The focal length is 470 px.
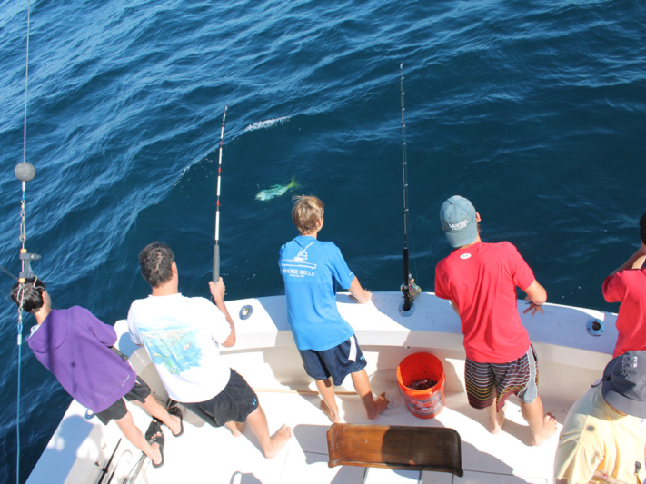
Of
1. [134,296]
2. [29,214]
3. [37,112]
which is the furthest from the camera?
[37,112]

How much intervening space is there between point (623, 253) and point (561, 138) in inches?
81.6

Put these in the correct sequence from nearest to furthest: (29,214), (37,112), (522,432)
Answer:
(522,432) < (29,214) < (37,112)

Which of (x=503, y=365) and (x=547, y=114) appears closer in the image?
(x=503, y=365)

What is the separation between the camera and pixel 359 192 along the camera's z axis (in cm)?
682

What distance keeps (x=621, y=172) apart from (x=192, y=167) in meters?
6.52

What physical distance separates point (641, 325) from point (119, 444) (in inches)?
128

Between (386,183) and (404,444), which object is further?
(386,183)

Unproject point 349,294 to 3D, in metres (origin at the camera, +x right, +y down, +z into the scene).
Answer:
(0.20, 0.40, 3.52)

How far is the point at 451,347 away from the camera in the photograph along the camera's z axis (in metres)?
3.13

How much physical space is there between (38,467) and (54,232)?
252 inches

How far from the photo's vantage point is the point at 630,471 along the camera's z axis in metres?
2.09

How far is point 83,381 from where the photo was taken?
2.74 meters

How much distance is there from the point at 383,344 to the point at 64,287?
587 cm

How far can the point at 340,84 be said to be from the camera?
9116 millimetres

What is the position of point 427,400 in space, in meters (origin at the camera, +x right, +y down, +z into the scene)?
(0.71, 1.08, 3.17)

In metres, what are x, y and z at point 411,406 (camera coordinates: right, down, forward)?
(0.62, 1.16, 3.30)

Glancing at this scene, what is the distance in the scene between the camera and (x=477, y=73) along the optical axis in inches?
326

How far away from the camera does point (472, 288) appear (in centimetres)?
253

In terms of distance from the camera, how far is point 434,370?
333 cm

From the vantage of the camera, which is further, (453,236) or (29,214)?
(29,214)

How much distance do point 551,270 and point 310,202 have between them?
3.72 meters

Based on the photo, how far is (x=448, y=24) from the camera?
9866 millimetres
